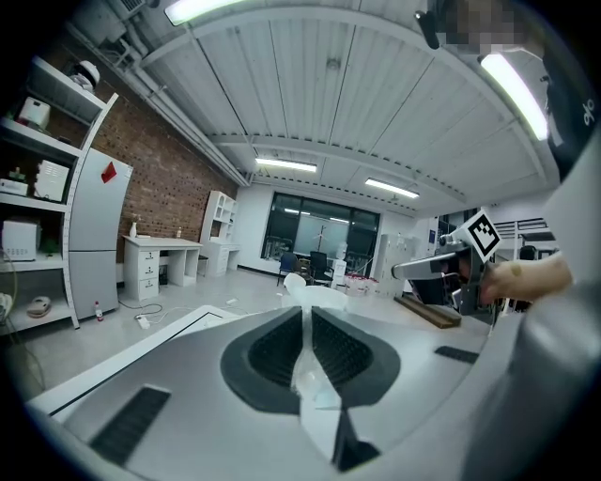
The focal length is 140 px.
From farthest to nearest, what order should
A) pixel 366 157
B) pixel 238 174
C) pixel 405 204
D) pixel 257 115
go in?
pixel 405 204 > pixel 238 174 > pixel 366 157 > pixel 257 115

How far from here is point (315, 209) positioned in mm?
4522

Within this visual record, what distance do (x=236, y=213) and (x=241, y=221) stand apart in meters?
0.320

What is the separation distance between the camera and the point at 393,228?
13.890 ft

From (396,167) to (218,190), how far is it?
4.057m

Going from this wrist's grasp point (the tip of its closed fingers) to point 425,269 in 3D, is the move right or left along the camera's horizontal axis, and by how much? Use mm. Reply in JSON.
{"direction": "right", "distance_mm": 172}

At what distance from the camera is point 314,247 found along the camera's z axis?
14.639 feet

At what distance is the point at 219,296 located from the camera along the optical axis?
81.95 inches

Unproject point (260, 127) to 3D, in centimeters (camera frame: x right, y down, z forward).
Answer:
(-74.1, -193.4, 200.4)

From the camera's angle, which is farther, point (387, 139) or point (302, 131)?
point (302, 131)

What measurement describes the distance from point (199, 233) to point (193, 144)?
1.918 m

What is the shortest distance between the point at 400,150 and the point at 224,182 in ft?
13.359

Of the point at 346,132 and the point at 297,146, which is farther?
the point at 297,146

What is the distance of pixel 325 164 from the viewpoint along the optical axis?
2.937 m

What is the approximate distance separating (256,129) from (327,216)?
3.166m

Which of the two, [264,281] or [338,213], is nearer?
[264,281]

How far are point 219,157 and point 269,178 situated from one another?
179.8cm

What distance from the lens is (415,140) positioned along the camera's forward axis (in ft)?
5.017

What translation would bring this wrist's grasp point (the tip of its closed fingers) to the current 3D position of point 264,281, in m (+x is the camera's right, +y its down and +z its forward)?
(-1.013, 1.012, 3.356)

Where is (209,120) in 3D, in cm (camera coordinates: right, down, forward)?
(-167.2, -212.5, 180.1)

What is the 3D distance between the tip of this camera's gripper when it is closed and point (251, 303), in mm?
2450

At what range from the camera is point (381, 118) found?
4.604 feet

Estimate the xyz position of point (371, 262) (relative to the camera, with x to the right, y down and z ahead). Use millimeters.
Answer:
(2240, 760, 4407)

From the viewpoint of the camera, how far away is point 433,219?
421.4 cm

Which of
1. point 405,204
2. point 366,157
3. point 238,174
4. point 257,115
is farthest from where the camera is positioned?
point 405,204

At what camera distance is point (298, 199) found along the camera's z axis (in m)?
4.502

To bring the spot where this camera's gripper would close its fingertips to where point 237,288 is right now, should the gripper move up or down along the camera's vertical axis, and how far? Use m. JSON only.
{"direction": "down", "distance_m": 0.925}
